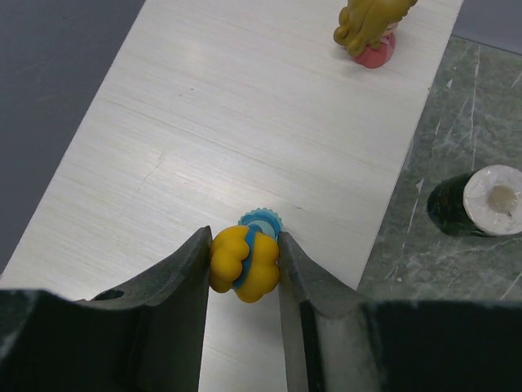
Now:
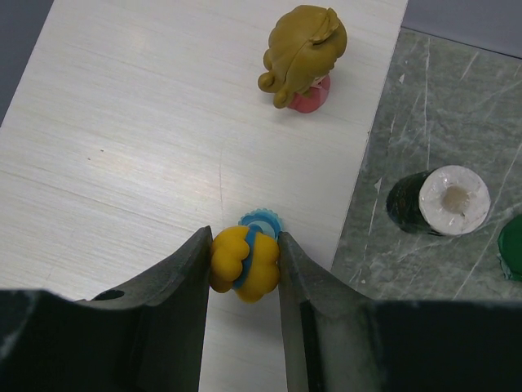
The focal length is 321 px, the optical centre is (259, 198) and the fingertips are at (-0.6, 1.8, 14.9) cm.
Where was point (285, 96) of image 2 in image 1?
[359, 44]
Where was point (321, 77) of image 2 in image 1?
[393, 25]
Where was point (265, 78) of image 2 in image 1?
[341, 30]
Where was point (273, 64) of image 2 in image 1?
[351, 14]
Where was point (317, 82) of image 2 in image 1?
[387, 34]
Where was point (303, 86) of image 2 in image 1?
[376, 35]
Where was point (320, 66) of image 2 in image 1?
[395, 12]
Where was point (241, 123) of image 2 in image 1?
[313, 74]
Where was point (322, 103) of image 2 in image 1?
[387, 60]
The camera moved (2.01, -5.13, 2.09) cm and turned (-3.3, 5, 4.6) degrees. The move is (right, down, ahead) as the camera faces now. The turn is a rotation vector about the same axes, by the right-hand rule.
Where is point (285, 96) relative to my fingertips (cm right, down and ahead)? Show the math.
Match in image 1: (359, 44)
Lens distortion: small
Without the rotation = (359, 44) rotated by (3.3, -5, -4.6) degrees = (318, 18)
Parallax in y = 18 − 96 = -78 px
Pixels from centre = 18 − 198 = -180 px
Depth = (focal length × move down − pixels from centre × move ahead) / parallax = (321 × (-5.13) − (-180) × 2.09) / (-78) = (-1646.73 − (-376.2)) / (-78) = -1270.53 / (-78) = 16.3 cm
Right of the camera = (x − centre x) × depth / focal length = (285 − 259) × 16.3 / 321 = 1.3 cm
Down from the camera = (y − centre y) × depth / focal length = (96 − 198) × 16.3 / 321 = -5.2 cm
From the fingertips = (right, down, depth) − fingertips = (1.3, -5.2, 16.3) − (-0.6, 1.8, 14.9) = (1.9, -7.0, 1.4) cm
If I closed now, would that point be between the fingertips? no
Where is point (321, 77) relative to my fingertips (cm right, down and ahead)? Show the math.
Match in image 1: (393, 25)
Lens distortion: small
Without the rotation = (393, 25) rotated by (3.3, -5, -4.6) degrees = (350, -3)
Parallax in y = -3 − 77 = -80 px
Pixels from centre = -3 − 198 = -201 px
Depth = (focal length × move down − pixels from centre × move ahead) / parallax = (321 × (-5.13) − (-201) × 2.09) / (-80) = (-1646.73 − (-420.09)) / (-80) = -1226.64 / (-80) = 15.3 cm
Right of the camera = (x − centre x) × depth / focal length = (321 − 259) × 15.3 / 321 = 3.0 cm
Down from the camera = (y − centre y) × depth / focal length = (77 − 198) × 15.3 / 321 = -5.8 cm
From the fingertips = (right, down, depth) − fingertips = (3.0, -5.8, 15.3) − (-0.6, 1.8, 14.9) = (3.6, -7.6, 0.4) cm
If I closed now, would that point be between the fingertips? no
